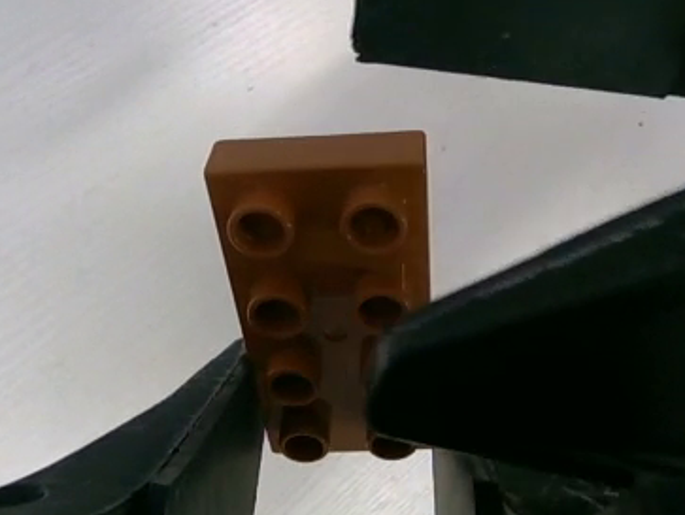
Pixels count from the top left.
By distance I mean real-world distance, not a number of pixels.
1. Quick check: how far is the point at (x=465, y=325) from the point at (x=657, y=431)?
0.02 m
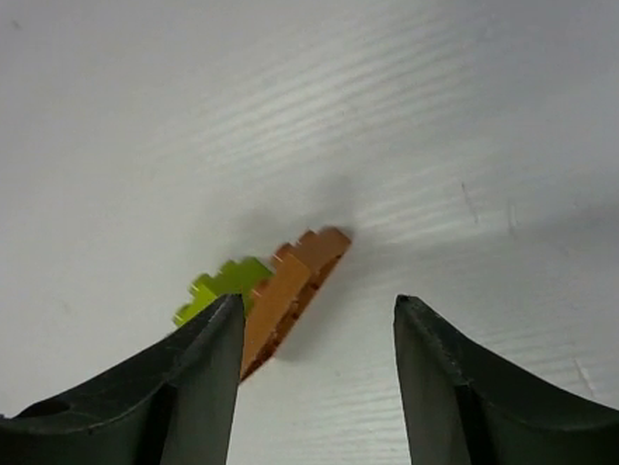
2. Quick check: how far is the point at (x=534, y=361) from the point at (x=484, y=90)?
0.08 m
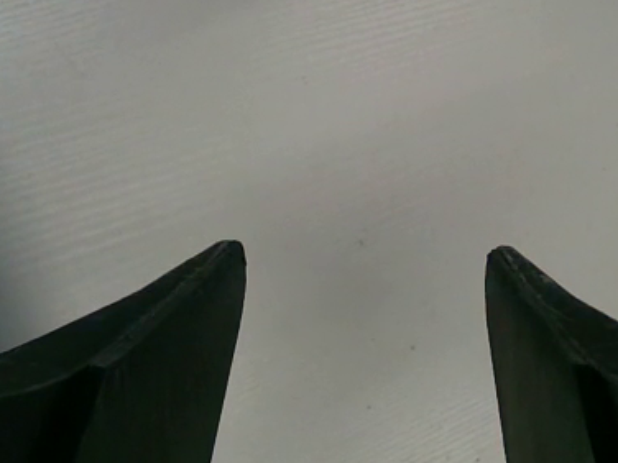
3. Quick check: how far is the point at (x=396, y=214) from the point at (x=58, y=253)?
0.16 m
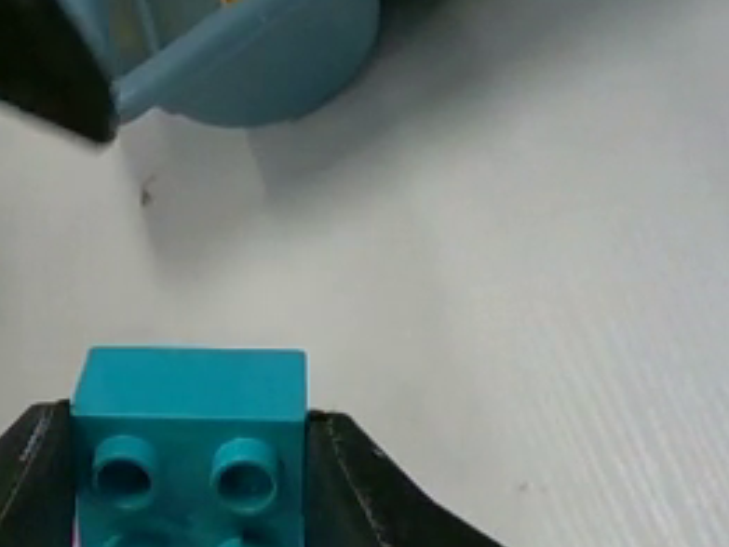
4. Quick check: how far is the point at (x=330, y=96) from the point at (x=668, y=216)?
0.17 m
